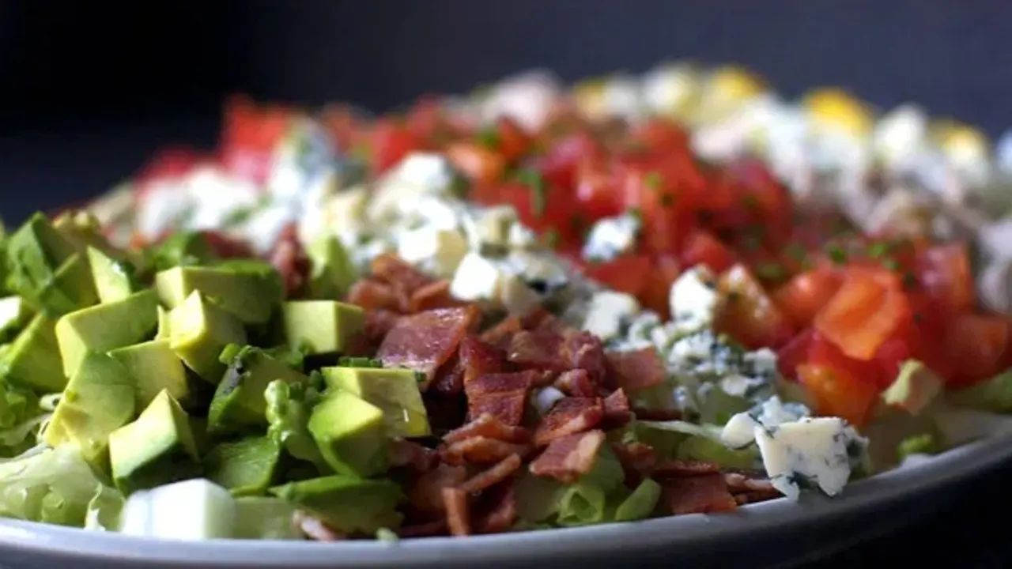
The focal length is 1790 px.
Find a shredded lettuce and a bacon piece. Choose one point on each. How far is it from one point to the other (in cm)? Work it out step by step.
Shredded lettuce: pixel (293, 420), depth ≈ 31.1 cm
Bacon piece: pixel (426, 339), depth ≈ 34.0 cm
Difference across the image ≈ 2.5 cm
Depth difference = 34.0 - 31.1 = 2.9 cm
Straight-line distance = sqrt(difference across the image^2 + depth difference^2) = sqrt(2.5^2 + 2.9^2) = 3.8 cm
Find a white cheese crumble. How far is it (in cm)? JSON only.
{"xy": [611, 237], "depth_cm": 41.5}
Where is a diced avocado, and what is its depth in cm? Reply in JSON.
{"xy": [346, 503], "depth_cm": 30.4}
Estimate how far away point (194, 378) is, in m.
0.33
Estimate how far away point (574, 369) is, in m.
0.34
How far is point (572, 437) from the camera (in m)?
0.32
